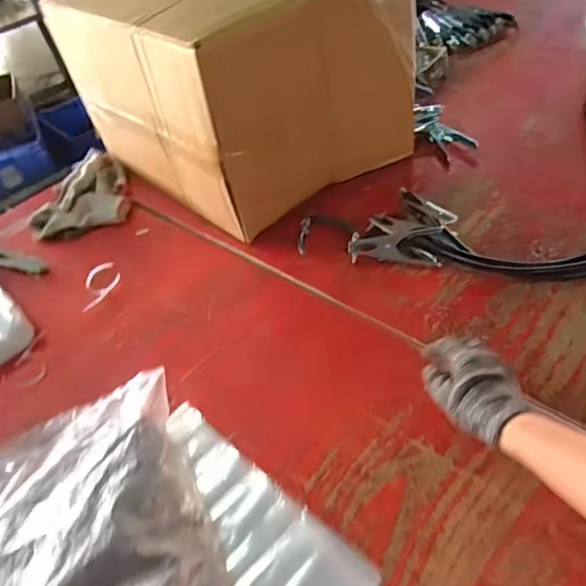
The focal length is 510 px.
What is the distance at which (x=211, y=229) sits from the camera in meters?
0.86

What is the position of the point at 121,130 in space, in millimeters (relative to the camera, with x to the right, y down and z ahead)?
(-302, -286, 912)

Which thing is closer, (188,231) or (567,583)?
(567,583)

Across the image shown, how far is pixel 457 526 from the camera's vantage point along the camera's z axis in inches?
19.33

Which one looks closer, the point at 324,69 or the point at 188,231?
the point at 324,69

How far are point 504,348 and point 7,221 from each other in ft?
2.86

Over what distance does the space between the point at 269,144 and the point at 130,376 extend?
38.2 centimetres

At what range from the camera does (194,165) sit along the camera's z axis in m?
0.77

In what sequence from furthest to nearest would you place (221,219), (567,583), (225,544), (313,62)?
(221,219), (313,62), (225,544), (567,583)

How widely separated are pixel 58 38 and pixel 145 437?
716 mm

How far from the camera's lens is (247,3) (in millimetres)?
679

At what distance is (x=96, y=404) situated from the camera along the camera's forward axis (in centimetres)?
64.0

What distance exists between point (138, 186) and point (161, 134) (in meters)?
0.20

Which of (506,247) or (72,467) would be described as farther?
(506,247)

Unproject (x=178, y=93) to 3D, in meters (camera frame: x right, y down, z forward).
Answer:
(-0.150, -0.264, 0.681)

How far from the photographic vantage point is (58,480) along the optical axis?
540 millimetres

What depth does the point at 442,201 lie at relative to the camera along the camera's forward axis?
2.668ft

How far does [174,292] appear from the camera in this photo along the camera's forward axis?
77.8 centimetres

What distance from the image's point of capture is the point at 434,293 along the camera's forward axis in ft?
2.26

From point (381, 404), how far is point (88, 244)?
0.58m

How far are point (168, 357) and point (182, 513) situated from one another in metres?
0.24

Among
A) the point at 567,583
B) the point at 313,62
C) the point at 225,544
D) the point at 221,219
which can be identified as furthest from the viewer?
the point at 221,219

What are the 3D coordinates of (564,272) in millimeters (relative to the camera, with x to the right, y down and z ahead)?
(373, -29, 683)
